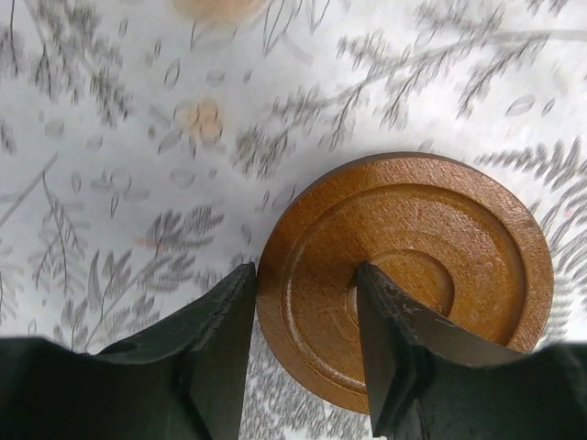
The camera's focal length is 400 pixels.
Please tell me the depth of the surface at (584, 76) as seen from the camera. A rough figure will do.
12 centimetres
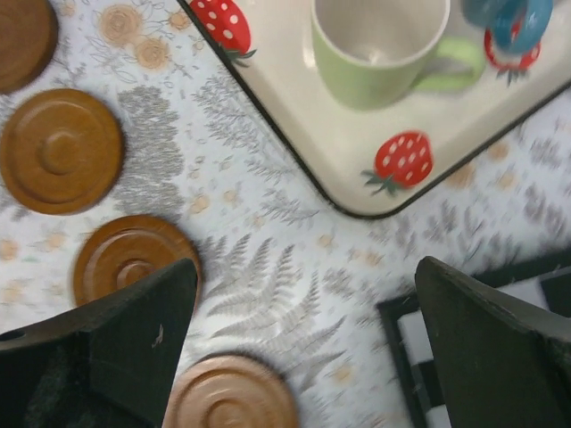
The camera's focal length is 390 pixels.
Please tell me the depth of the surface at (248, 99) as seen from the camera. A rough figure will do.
34 centimetres
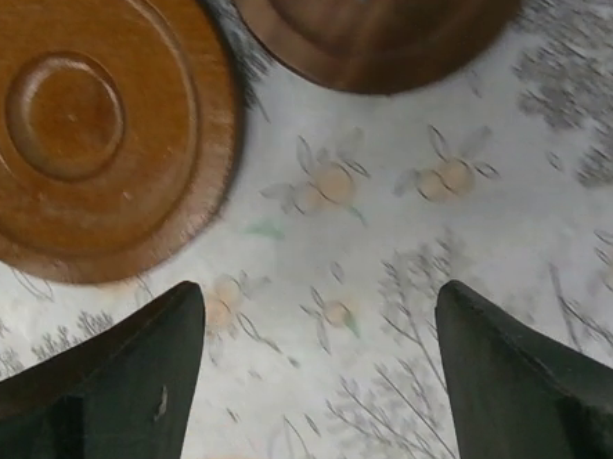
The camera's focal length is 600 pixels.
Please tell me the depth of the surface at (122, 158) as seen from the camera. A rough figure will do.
19 centimetres
